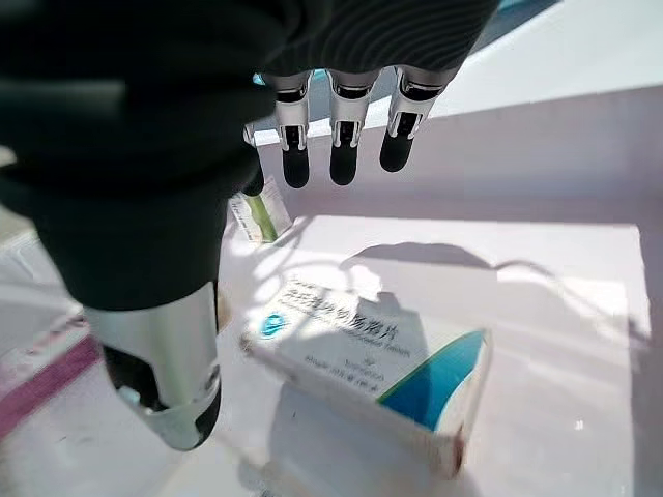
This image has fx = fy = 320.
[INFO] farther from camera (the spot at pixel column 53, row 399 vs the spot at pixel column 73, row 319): spot at pixel column 73, row 319
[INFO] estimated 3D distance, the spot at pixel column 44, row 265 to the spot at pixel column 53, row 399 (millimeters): 117
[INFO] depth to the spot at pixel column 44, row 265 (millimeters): 278
